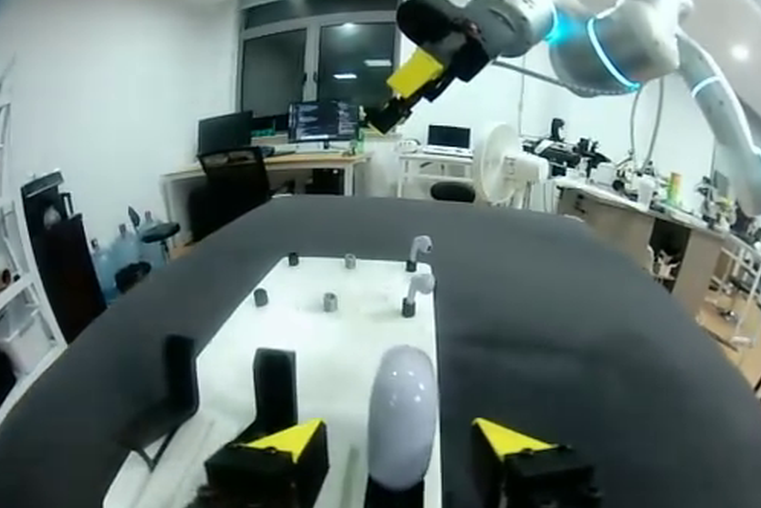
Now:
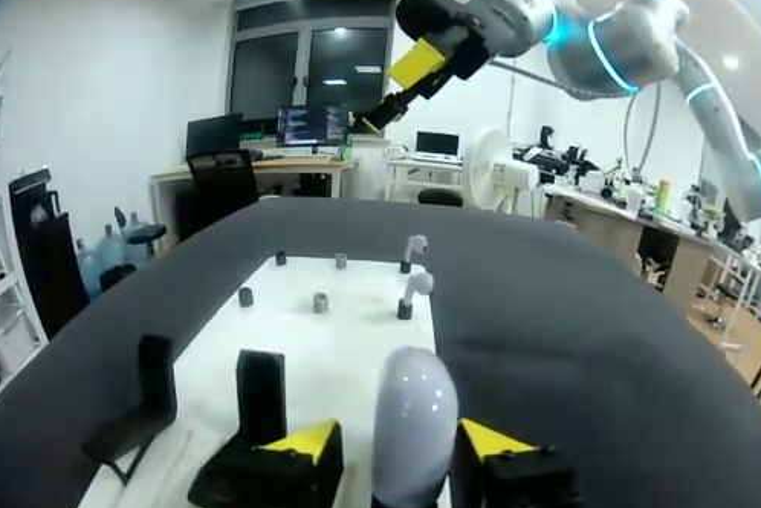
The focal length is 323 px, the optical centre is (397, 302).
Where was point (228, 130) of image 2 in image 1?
[239, 128]
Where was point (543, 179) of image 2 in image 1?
[554, 172]
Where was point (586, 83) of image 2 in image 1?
[587, 80]
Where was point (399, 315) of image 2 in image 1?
[403, 313]
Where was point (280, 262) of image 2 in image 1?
[292, 262]
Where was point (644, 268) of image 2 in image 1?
[655, 261]
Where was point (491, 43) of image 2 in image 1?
[490, 46]
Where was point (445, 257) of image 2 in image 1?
[453, 255]
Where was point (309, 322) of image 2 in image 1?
[320, 320]
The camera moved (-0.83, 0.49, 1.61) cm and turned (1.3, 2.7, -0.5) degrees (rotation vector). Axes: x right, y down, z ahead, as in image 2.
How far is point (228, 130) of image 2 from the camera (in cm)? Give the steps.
In image 1: (239, 128)
Lens distortion: too large to triangulate
Estimated depth ~ 214.5 cm
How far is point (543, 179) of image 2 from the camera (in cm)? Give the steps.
In image 1: (554, 172)
Lens distortion: too large to triangulate
Estimated depth ~ 165.8 cm
